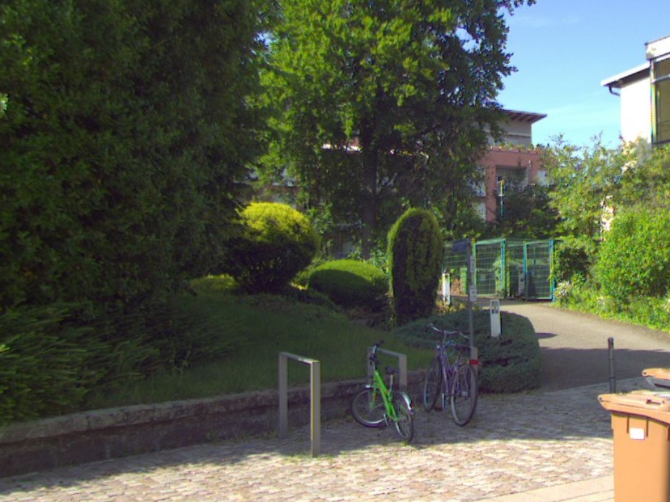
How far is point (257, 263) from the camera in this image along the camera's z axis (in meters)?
17.6

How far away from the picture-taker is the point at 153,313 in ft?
32.6

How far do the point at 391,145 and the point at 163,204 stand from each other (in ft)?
91.9

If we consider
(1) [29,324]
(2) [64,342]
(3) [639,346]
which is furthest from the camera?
(3) [639,346]

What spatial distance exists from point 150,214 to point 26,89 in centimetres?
189

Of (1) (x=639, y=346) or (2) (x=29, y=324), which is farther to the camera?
(1) (x=639, y=346)

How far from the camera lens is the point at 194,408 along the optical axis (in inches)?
316

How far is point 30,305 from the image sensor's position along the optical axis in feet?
25.9

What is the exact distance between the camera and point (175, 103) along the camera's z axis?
8654mm

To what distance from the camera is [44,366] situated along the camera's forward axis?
7462 mm

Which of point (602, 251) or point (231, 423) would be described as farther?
point (602, 251)

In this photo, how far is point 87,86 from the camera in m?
7.66

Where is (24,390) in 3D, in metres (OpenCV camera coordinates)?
(-2.59, 1.15, 7.10)

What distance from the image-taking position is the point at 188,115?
8.94 m

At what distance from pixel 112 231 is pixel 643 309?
668 inches

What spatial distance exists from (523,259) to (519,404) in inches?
812

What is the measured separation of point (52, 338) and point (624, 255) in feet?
58.9

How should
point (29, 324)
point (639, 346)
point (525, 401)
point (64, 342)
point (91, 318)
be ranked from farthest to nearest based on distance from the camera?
point (639, 346) → point (525, 401) → point (91, 318) → point (64, 342) → point (29, 324)

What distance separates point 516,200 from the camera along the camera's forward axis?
34329 mm

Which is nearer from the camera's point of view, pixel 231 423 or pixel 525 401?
pixel 231 423

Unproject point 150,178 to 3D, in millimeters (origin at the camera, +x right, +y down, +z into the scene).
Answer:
(-1912, -734, 8852)

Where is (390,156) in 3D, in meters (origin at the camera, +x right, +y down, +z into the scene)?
(2.63, -4.19, 37.20)

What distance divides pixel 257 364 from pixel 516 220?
85.7 feet
